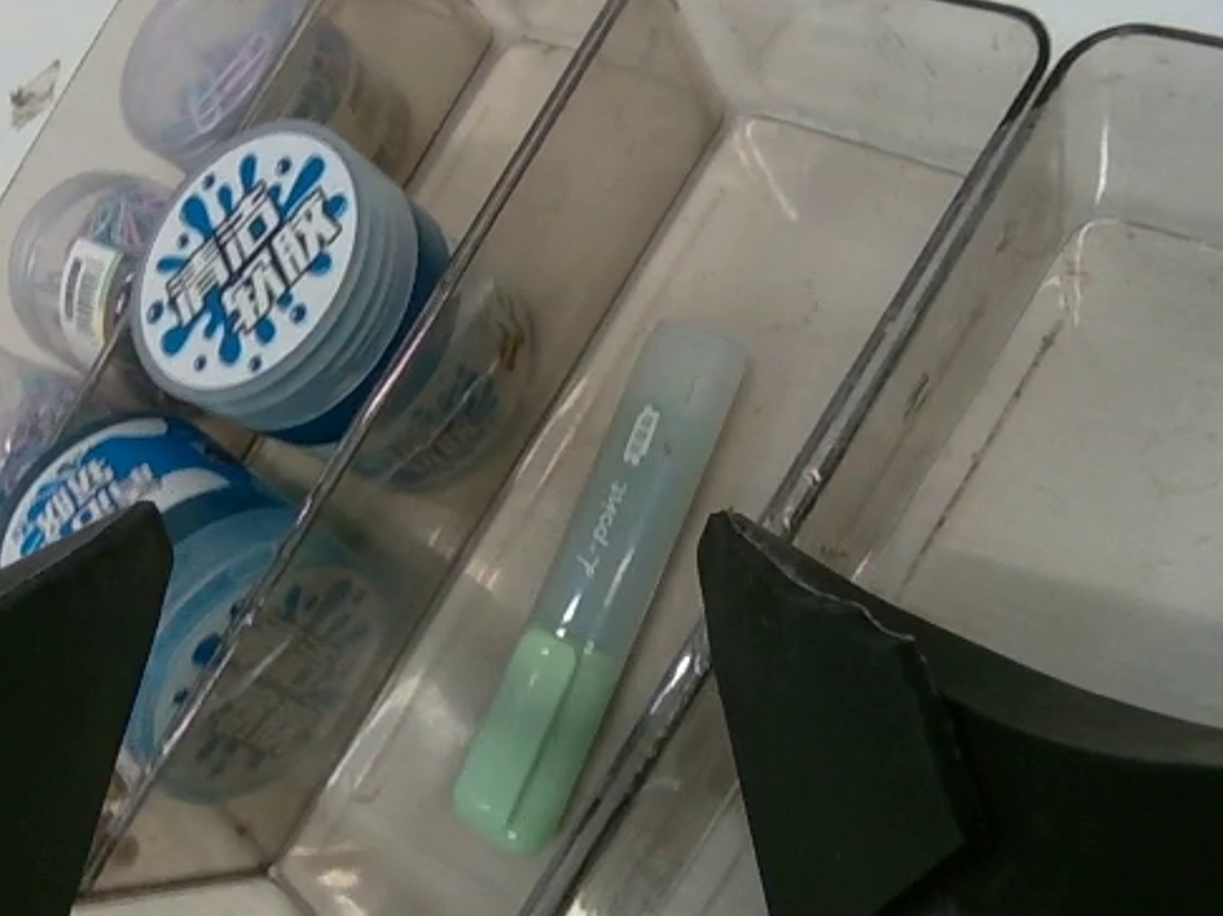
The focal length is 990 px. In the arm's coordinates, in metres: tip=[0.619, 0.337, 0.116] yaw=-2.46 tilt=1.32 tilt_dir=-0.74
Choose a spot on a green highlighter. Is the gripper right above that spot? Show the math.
Green highlighter: at (537, 733)
Going straight down, the gripper lands at: (605, 617)
Gap right in the picture ≈ -0.017 m
Gap up in the picture ≈ -0.022 m
Picture right, in the arm's axes = (cos(yaw), sin(yaw)) = (cos(-2.46), sin(-2.46)) = (-0.777, -0.630)
Picture up, in the arm's axes = (-sin(yaw), cos(yaw)) = (0.630, -0.777)
Move = gap right · picture right + gap up · picture up = -0.017 · (-0.777, -0.630) + (-0.022) · (0.630, -0.777) = (-0.001, 0.028) m
Target = tip + move = (0.619, 0.337) + (-0.001, 0.028) = (0.618, 0.365) m
Distance to move = √((-0.001)² + 0.028²) = 0.028 m
Lined up (within 0.02 m)? 0.028 ≥ 0.02, so no
